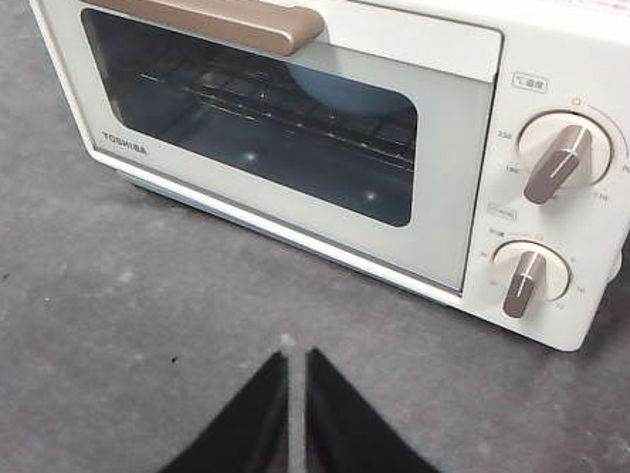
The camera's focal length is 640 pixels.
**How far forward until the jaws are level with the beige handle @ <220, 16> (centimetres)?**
About 19.5 cm.

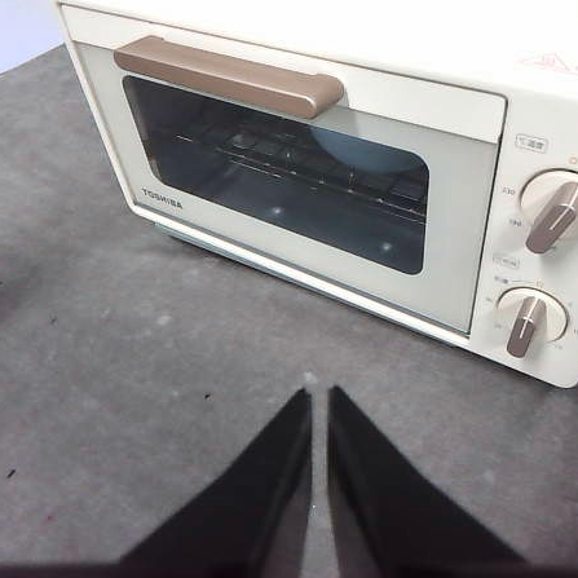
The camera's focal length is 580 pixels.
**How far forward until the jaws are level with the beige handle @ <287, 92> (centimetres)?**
About 18.4 cm.

